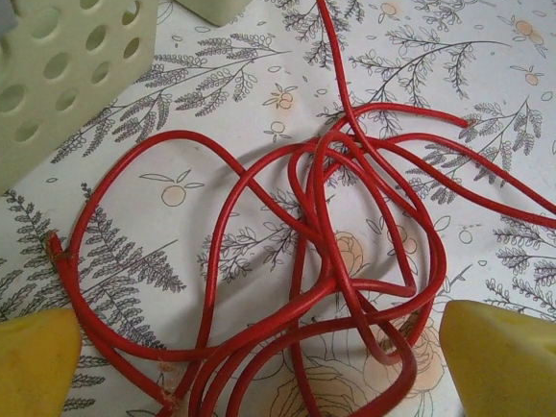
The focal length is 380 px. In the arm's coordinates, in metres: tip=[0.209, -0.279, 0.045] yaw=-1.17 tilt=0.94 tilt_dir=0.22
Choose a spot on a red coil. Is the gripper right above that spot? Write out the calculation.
Red coil: at (206, 364)
Where the gripper would land: (252, 327)
Error right in the picture ≈ -0.011 m
Error up in the picture ≈ -0.008 m
Picture right, in the arm's axes = (cos(yaw), sin(yaw)) = (cos(-1.17), sin(-1.17)) = (0.390, -0.921)
Picture up, in the arm's axes = (-sin(yaw), cos(yaw)) = (0.921, 0.390)
Move = error right × picture right + error up × picture up = -0.011 × (0.390, -0.921) + (-0.008) × (0.921, 0.390) = (-0.012, 0.007) m
Goal = tip + move = (0.209, -0.279) + (-0.012, 0.007) = (0.197, -0.272) m
Distance to move = √((-0.012)² + 0.007²) = 0.014 m
Lined up (within 0.02 m)? 0.014 < 0.02, so yes
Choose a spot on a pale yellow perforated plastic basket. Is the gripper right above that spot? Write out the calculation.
Pale yellow perforated plastic basket: at (81, 44)
Where the gripper would land: (252, 327)
Error right in the picture ≈ -0.053 m
Error up in the picture ≈ 0.070 m
Picture right, in the arm's axes = (cos(yaw), sin(yaw)) = (cos(-1.17), sin(-1.17)) = (0.390, -0.921)
Picture up, in the arm's axes = (-sin(yaw), cos(yaw)) = (0.921, 0.390)
Move = error right × picture right + error up × picture up = -0.053 × (0.390, -0.921) + 0.070 × (0.921, 0.390) = (0.044, 0.076) m
Goal = tip + move = (0.209, -0.279) + (0.044, 0.076) = (0.253, -0.203) m
Distance to move = √(0.044² + 0.076²) = 0.088 m
Lined up (within 0.02 m)? 0.088 ≥ 0.02, so no
